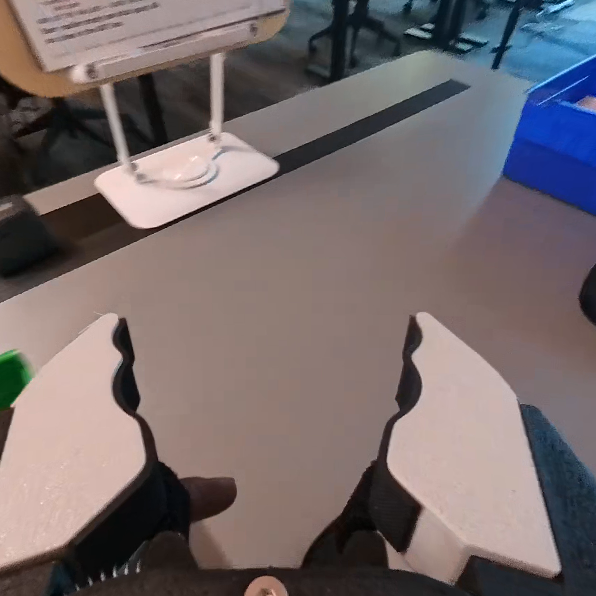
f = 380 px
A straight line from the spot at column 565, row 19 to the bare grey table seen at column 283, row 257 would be 4.313 metres long.
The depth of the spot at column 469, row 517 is 0.061 metres.
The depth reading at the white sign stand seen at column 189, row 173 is 0.545 metres.
